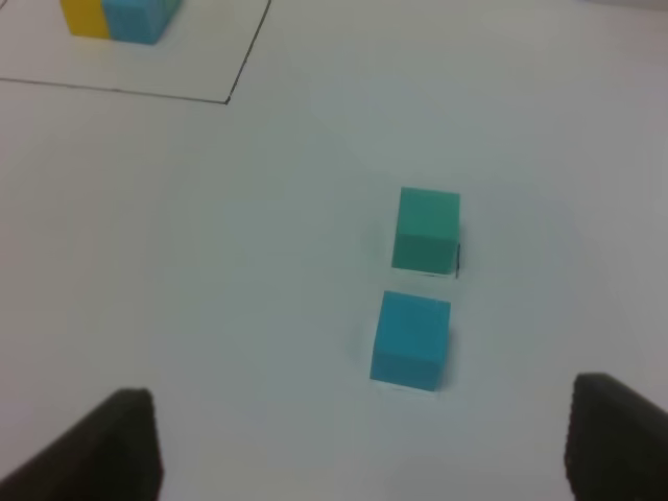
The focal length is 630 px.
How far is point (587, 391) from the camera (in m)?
0.110
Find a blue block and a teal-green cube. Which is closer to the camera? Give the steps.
Blue block: pixel (411, 334), depth ≈ 36.1 cm
Teal-green cube: pixel (428, 223), depth ≈ 41.2 cm
Compare the depths: 36.1 < 41.2
Closer: blue block
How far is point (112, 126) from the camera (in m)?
0.514
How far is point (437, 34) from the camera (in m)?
0.609
